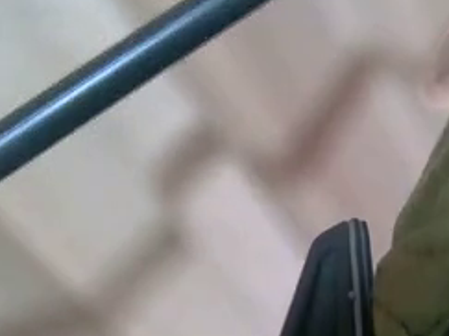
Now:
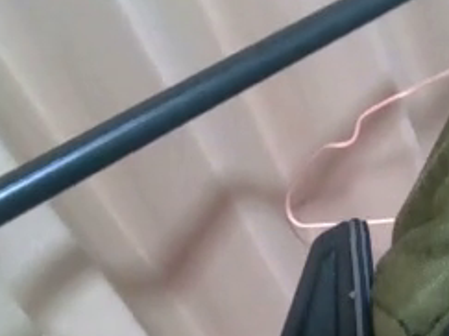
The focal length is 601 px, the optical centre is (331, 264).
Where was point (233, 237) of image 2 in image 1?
[370, 112]
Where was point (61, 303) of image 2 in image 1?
[195, 186]
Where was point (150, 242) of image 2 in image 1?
[282, 120]
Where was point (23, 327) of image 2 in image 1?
[158, 213]
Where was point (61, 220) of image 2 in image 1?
[190, 95]
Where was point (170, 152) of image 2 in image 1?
[300, 15]
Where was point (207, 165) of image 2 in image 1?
[341, 29]
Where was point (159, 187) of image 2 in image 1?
[290, 57]
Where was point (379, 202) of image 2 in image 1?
out of view
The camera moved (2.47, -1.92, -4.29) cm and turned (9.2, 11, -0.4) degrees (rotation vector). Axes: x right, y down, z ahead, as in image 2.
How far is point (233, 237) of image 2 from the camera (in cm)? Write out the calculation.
Match in image 1: (370, 112)
Lens distortion: small
Without the rotation = (370, 112) rotated by (-9.2, -11, 0.4) degrees = (255, 211)
Shift in y = 211 - 237 = -26 px
Pixels from centre = 211 - 264 = -53 px
Depth = (focal length * move down - pixels from centre * move ahead) / shift = (601 * (-1.92) - (-53) * (-4.29)) / (-26) = (-1153.92 - 227.37) / (-26) = -1381.29 / (-26) = 53.1 cm
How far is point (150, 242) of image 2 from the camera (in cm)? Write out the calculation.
Match in image 1: (282, 120)
Lens distortion: small
Without the rotation = (282, 120) rotated by (-9.2, -11, 0.4) degrees = (166, 215)
Shift in y = 215 - 242 = -27 px
Pixels from centre = 215 - 264 = -49 px
Depth = (focal length * move down - pixels from centre * move ahead) / shift = (601 * (-1.92) - (-49) * (-4.29)) / (-27) = (-1153.92 - 210.21) / (-27) = -1364.13 / (-27) = 50.5 cm
